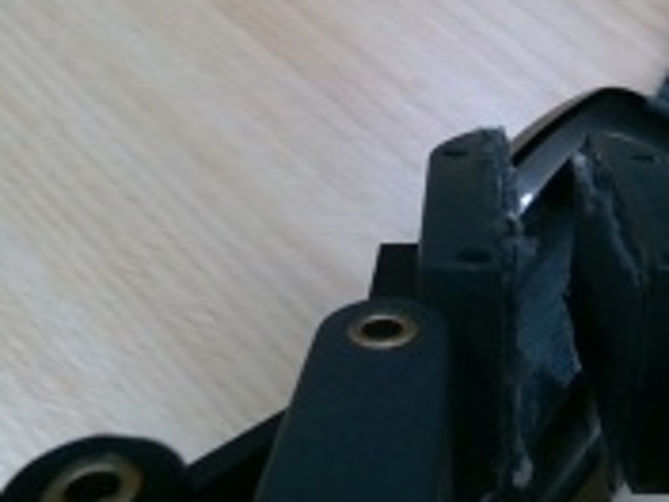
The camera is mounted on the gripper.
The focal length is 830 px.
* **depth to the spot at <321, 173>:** 141 mm
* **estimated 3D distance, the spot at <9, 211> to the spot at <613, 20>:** 112 mm
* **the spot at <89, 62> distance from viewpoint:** 159 mm
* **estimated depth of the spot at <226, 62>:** 155 mm
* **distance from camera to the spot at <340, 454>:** 58 mm
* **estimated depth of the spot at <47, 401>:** 127 mm
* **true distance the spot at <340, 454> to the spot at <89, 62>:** 120 mm
